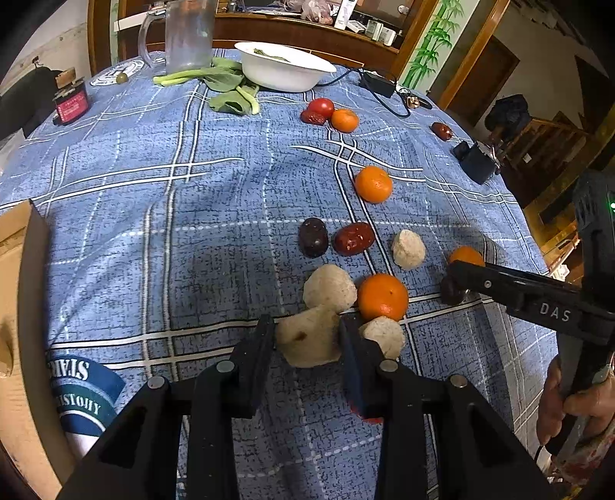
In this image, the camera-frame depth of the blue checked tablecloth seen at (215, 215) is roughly 15.5 centimetres.
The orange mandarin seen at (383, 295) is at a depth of 13.1 centimetres.
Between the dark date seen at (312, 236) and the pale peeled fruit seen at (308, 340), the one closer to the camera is the pale peeled fruit.
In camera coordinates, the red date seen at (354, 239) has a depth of 15.6 centimetres.
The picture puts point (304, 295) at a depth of 14.0 centimetres.
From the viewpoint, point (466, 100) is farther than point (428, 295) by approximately 264.2 centimetres.
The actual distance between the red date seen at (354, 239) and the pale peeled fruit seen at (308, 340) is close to 7.8 centimetres.
